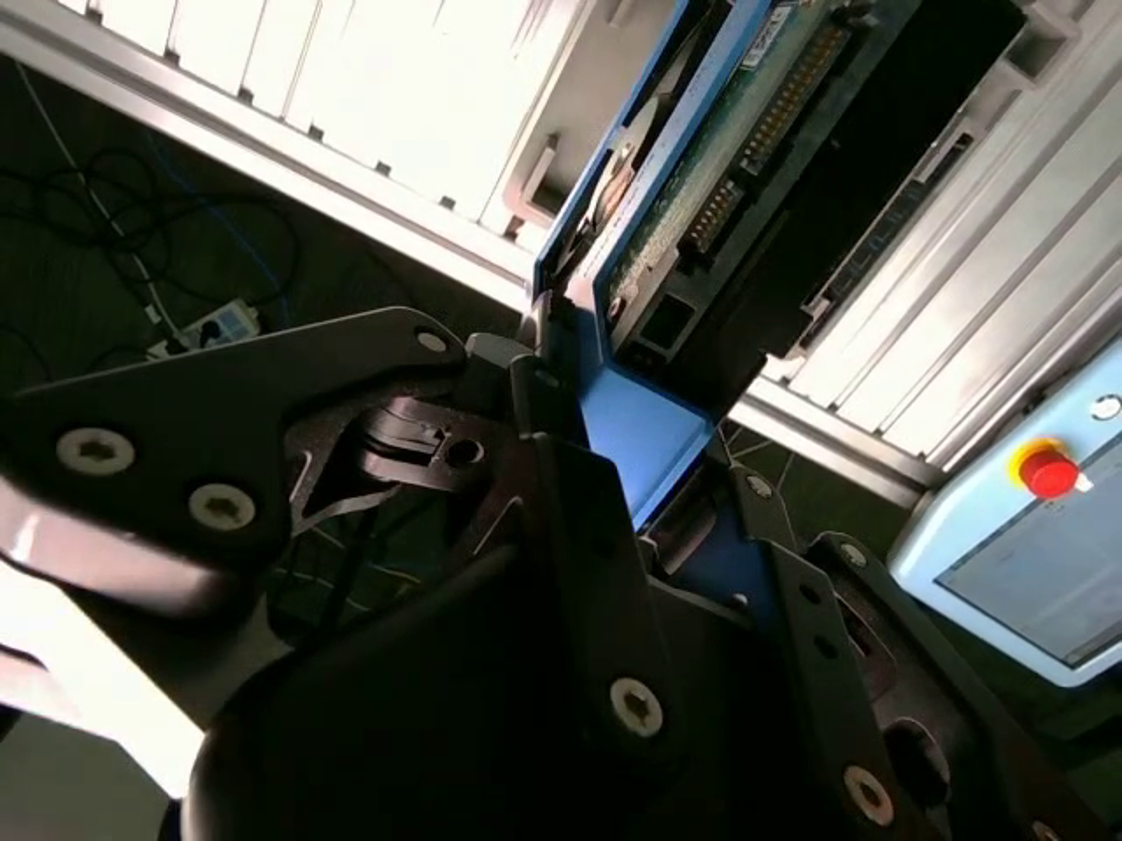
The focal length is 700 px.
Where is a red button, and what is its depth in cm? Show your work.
Pixel: (1049, 473)
Opposite edges: (1032, 456), (1067, 491)
Size in the image = sqrt((1067 - 1032)^2 + (491 - 456)^2) = 49 px
Real size: about 2.9 cm
Distance from the camera = focal length * real size / size in the image = 700 * 2.9 / 49 = 41.4 cm
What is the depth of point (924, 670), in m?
0.100
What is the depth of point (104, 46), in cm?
35.5
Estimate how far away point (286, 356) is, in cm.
9.1
